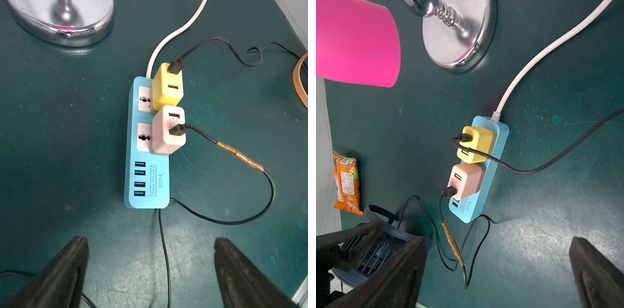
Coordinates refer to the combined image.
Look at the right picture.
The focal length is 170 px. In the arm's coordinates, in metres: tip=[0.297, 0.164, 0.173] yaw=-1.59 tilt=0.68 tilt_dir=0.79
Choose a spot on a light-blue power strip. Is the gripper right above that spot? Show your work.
Light-blue power strip: at (489, 170)
Going straight down, the gripper lands at: (553, 188)
Error right in the image ≈ -0.092 m
Error up in the image ≈ 0.020 m
Image right, in the arm's axes = (cos(yaw), sin(yaw)) = (cos(-1.59), sin(-1.59)) = (-0.019, -1.000)
Image up, in the arm's axes = (-sin(yaw), cos(yaw)) = (1.000, -0.019)
Move = error right · image right + error up · image up = -0.092 · (-0.019, -1.000) + 0.020 · (1.000, -0.019) = (0.022, 0.092) m
Target = tip + move = (0.297, 0.164) + (0.022, 0.092) = (0.319, 0.256) m
Distance to move = √(0.022² + 0.092²) = 0.095 m
Lined up (within 0.02 m)? 0.095 ≥ 0.02, so no
